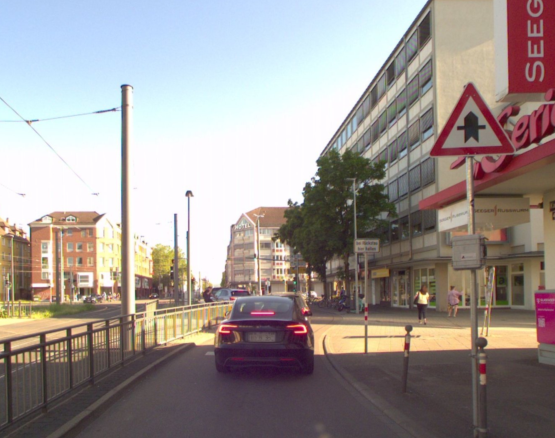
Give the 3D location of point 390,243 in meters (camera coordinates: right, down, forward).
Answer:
(8.87, 2.14, 34.31)

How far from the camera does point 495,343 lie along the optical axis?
10.9 metres

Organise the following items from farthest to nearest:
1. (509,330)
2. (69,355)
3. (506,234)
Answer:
(506,234)
(509,330)
(69,355)

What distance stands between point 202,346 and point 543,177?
8221 mm

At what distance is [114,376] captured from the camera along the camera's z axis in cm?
606

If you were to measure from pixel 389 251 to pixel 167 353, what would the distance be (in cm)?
2830

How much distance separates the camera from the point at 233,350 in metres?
6.66

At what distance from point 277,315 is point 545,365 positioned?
4965 mm

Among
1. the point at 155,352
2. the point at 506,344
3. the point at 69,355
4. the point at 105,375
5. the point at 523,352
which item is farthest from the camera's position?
the point at 506,344

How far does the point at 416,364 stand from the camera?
781cm

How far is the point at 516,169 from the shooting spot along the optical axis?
7223 mm

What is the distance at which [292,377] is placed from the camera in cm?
681

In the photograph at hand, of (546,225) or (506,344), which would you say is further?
(506,344)

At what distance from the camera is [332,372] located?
7.32 m

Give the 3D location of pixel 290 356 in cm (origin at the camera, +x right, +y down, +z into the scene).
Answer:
(19, 230, 664)

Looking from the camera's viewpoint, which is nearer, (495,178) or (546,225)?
(495,178)

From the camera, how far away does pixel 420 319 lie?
18.6 meters

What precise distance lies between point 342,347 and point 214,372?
422 cm

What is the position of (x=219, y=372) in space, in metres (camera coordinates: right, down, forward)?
(-1.08, 2.79, 7.05)

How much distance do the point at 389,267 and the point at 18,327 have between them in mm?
23834

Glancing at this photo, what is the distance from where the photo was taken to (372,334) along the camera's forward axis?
1349 centimetres

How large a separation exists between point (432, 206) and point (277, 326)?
5.14 m

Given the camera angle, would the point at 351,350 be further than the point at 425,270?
No
